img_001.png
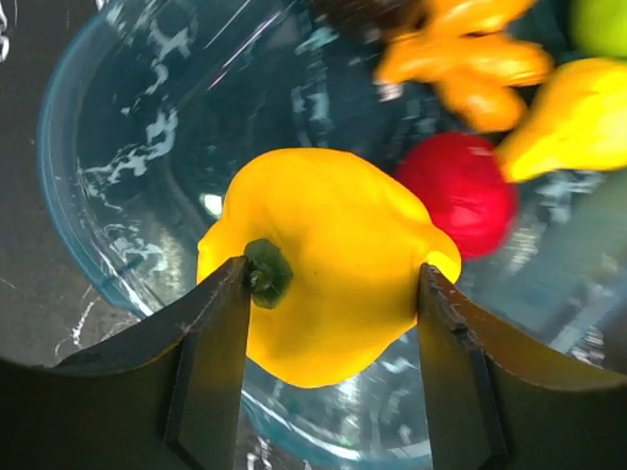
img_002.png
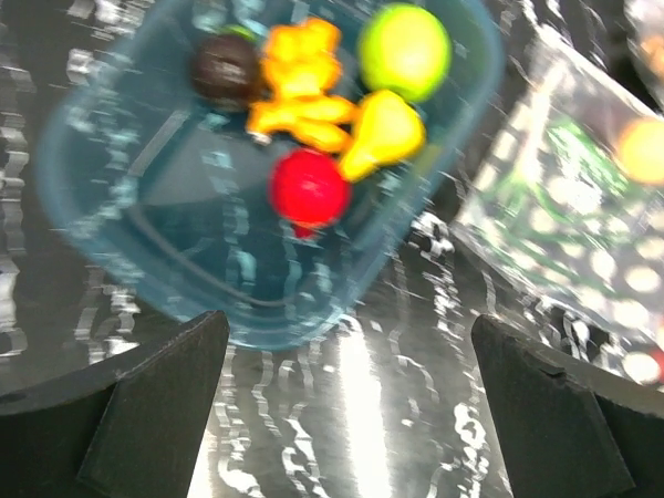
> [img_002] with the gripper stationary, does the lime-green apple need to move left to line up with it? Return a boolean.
True
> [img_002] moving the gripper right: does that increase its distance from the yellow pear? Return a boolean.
False
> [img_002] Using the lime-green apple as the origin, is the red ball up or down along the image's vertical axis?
down
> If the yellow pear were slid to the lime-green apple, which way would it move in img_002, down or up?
up
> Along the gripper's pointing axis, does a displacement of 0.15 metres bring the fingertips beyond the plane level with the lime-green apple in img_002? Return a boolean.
False
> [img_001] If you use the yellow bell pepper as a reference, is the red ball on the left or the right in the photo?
right
